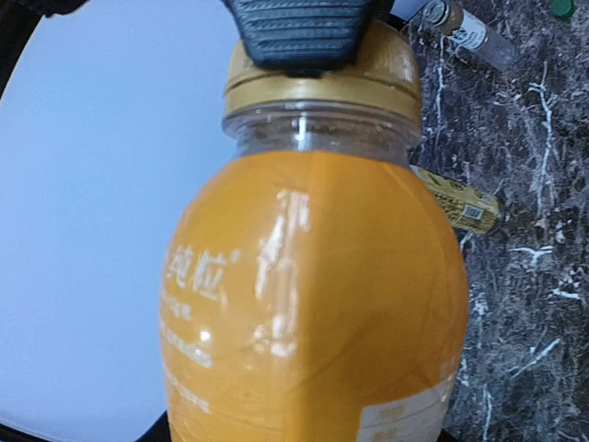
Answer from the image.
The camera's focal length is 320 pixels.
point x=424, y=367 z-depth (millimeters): 49
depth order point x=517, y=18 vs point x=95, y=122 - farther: point x=95, y=122
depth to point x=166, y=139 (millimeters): 577
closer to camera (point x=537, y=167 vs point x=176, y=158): point x=537, y=167
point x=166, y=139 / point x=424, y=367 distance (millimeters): 619
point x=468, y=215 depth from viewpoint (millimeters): 366
